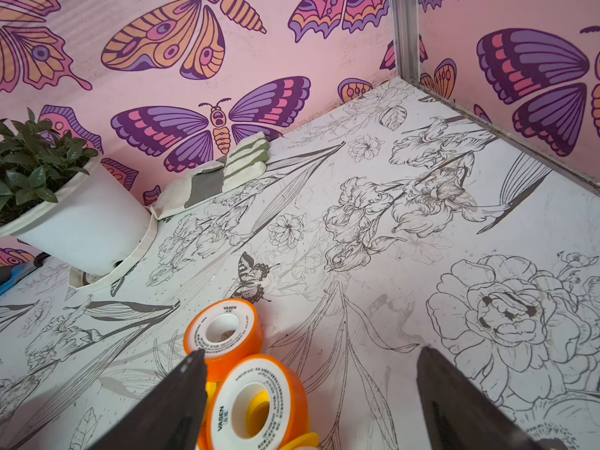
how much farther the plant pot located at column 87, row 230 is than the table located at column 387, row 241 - 10.8 centimetres
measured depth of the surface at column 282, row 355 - 25.2 centimetres
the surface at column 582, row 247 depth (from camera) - 20.2 centimetres
